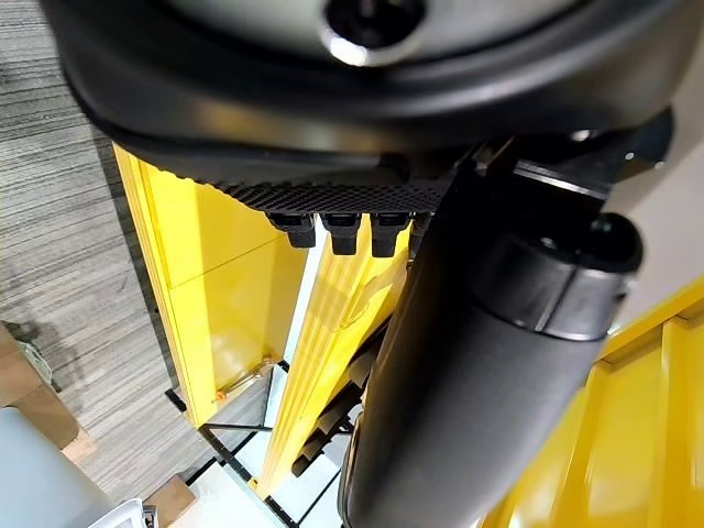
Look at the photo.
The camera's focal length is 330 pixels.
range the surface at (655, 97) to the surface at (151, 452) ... 77in
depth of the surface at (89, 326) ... 33in
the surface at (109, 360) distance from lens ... 38in
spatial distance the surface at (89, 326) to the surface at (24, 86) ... 23in
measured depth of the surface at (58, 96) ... 21in
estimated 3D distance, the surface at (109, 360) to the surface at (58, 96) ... 29in
